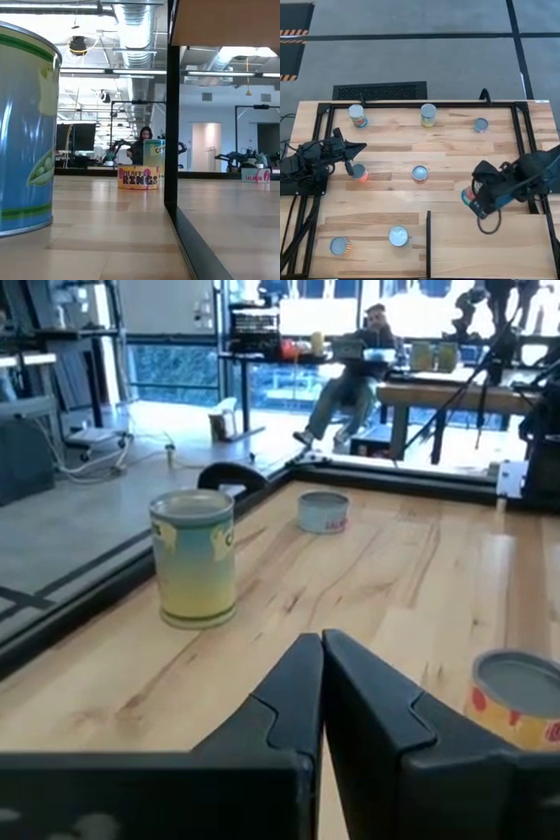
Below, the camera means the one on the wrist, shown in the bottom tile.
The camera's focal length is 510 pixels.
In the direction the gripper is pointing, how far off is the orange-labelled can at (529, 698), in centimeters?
Looks like 15.7 cm.
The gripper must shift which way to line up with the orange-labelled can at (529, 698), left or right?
Right, that's it.
